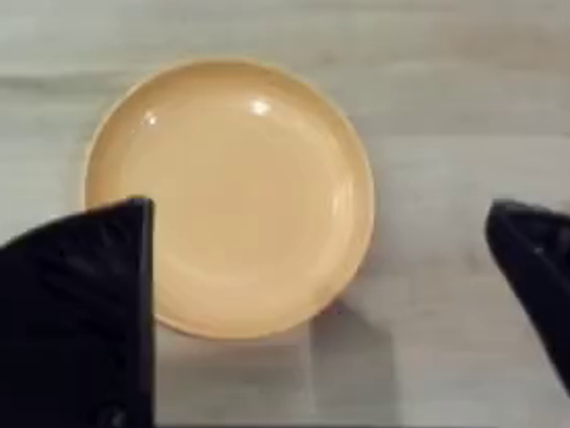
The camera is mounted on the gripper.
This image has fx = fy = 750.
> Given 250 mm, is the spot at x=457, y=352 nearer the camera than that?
no
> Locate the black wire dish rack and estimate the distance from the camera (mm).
I can't find the black wire dish rack in this picture.
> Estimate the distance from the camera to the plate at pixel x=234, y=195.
around 474 mm
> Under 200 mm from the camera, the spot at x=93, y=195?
no
